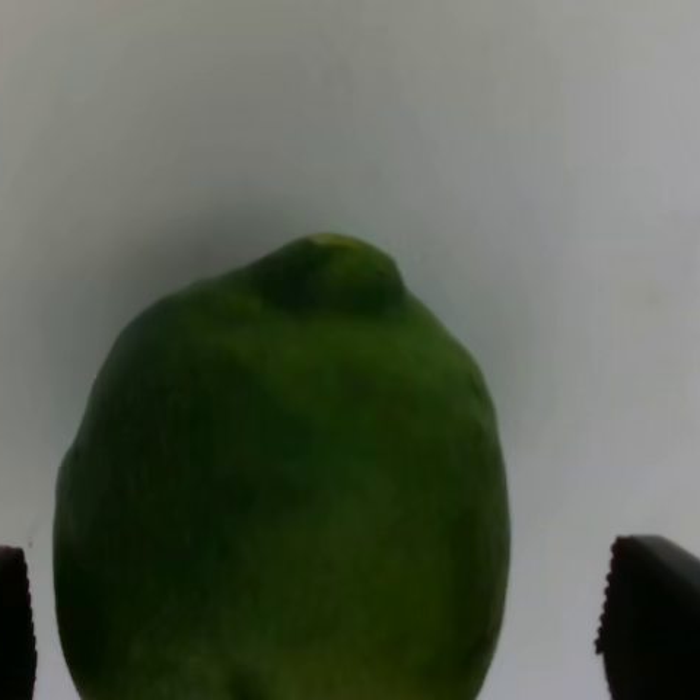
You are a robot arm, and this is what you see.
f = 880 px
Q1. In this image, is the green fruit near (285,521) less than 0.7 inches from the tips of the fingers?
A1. No.

